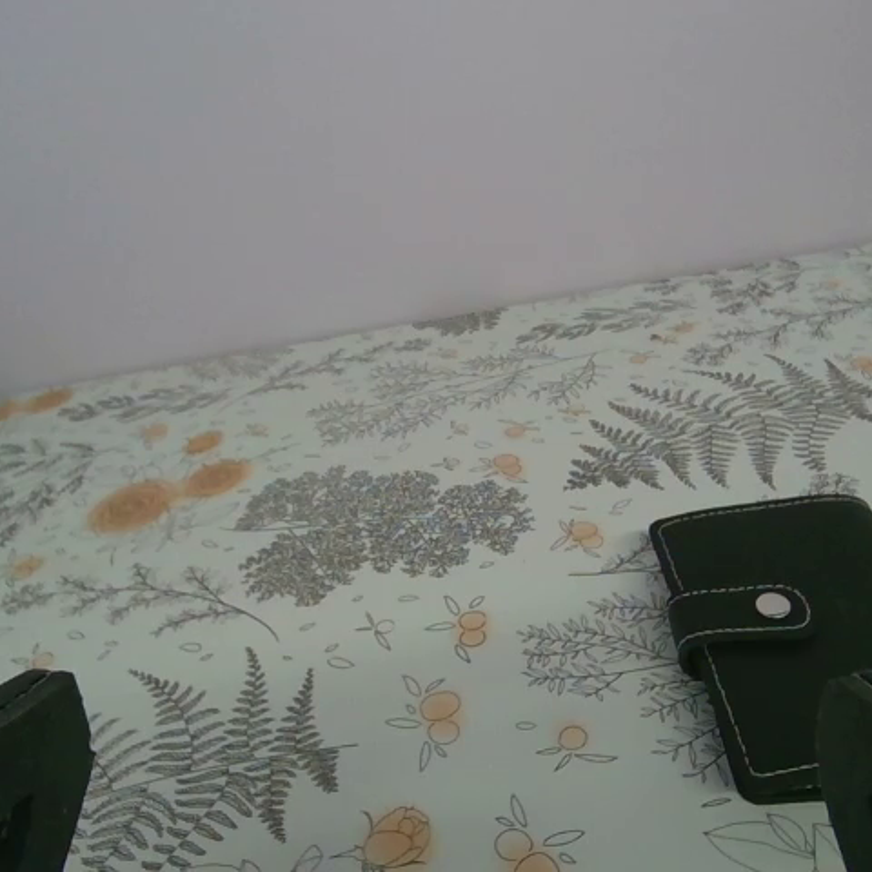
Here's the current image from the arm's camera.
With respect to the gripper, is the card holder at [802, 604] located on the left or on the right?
Right
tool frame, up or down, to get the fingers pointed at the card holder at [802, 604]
Down
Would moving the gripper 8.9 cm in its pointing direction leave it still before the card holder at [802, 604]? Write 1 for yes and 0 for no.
1
